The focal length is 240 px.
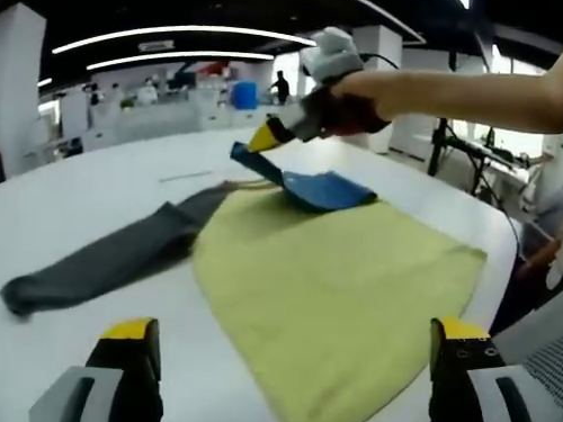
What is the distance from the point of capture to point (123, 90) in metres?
4.20

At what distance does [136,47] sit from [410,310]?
6406 millimetres

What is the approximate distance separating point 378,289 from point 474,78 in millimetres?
267

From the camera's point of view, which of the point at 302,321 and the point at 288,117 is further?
the point at 288,117

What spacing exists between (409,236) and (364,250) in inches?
3.69

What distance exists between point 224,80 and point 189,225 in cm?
598.1

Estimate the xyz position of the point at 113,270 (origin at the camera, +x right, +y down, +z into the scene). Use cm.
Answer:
(-20.5, 6.9, 23.1)

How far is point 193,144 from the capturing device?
786mm

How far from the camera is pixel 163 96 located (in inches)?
186.43

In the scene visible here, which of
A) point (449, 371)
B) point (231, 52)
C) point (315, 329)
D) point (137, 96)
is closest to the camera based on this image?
point (449, 371)

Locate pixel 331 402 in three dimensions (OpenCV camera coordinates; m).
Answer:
(0.034, 0.135, 0.127)

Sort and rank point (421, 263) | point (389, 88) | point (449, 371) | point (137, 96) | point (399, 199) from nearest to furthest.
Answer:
point (449, 371) → point (389, 88) → point (421, 263) → point (399, 199) → point (137, 96)

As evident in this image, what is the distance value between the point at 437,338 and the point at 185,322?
19.6cm

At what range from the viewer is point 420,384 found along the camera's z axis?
13.0 centimetres

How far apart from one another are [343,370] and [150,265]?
0.23 metres

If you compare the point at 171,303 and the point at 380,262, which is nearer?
the point at 171,303

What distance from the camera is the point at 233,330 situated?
7.29 inches

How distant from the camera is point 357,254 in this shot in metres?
0.29

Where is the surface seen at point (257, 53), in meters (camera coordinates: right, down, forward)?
(-0.709, -4.295, 5.481)

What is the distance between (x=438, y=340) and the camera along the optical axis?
76mm

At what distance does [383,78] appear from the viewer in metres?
0.22

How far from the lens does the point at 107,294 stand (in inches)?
7.84

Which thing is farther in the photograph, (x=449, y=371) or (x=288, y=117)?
(x=288, y=117)
